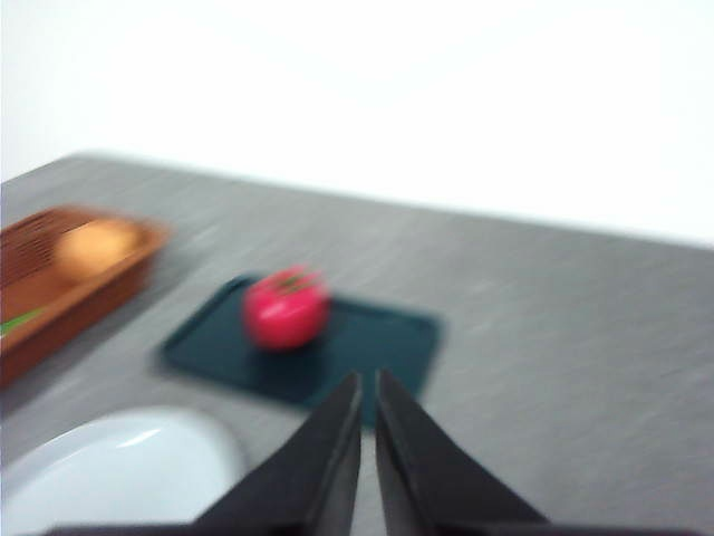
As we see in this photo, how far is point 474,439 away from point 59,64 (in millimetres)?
951

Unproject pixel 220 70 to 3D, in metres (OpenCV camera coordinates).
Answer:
(-0.234, -0.315, 0.814)

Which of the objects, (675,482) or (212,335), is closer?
(675,482)

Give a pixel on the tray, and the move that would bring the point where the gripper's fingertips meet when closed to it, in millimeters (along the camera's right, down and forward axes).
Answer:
(379, 347), offset (13, 53, 386)

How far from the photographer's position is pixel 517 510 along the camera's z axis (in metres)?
0.068

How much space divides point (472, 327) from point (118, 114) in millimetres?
761

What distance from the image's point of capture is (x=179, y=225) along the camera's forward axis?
2.386ft

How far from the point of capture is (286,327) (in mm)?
467

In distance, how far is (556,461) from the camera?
0.404m

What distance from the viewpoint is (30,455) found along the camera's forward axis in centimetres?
38.2

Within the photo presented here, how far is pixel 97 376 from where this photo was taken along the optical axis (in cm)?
47.9

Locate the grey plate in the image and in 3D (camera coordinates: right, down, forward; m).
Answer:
(113, 462), at (-0.197, 0.153, 0.395)

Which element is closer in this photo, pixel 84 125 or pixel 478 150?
pixel 478 150

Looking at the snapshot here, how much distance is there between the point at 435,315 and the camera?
0.559 meters

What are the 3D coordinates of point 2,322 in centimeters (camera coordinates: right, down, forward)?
(-38.2, 5.8, 53.0)

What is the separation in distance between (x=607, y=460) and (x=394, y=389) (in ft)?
1.224

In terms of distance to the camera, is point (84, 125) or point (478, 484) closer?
point (478, 484)

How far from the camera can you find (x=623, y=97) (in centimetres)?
63.6

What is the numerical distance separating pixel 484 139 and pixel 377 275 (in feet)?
0.878

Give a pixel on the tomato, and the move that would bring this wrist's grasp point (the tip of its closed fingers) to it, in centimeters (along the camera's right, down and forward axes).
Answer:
(287, 309), offset (-7.4, 1.0, 34.2)
